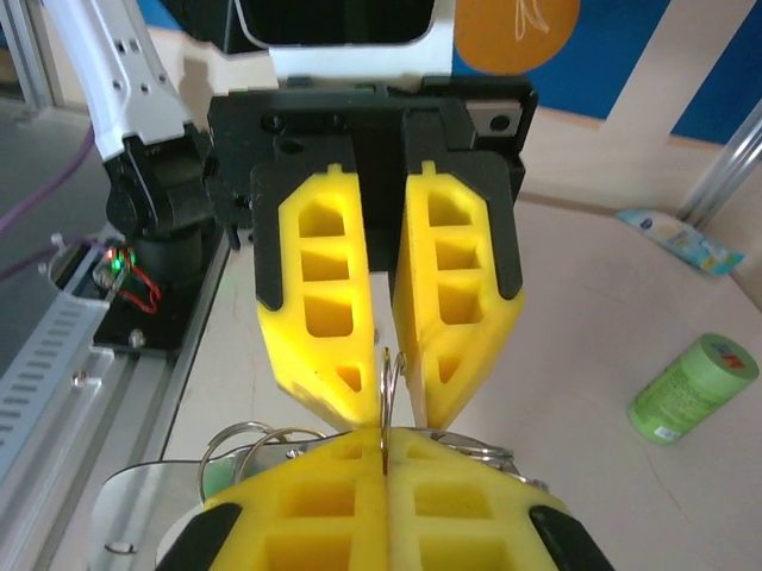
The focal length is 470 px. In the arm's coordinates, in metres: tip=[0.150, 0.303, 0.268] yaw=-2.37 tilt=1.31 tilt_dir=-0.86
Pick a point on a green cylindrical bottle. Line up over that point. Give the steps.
Green cylindrical bottle: pixel (716, 369)
Going straight down, the gripper lands: below the image
Error right in the image ≈ 0.304 m
Error up in the image ≈ 0.185 m
Image right, in the arm's axes = (cos(yaw), sin(yaw)) = (cos(-2.37), sin(-2.37)) = (-0.717, -0.697)
Image up, in the arm's axes = (-sin(yaw), cos(yaw)) = (0.697, -0.717)
Move = error right × image right + error up × image up = 0.304 × (-0.717, -0.697) + 0.185 × (0.697, -0.717) = (-0.089, -0.345) m
New position = tip + move = (0.150, 0.303) + (-0.089, -0.345) = (0.061, -0.042) m
Distance to move = √((-0.089)² + (-0.345)²) = 0.356 m
Lined up already (within 0.02 m)? 0.356 ≥ 0.02, so no
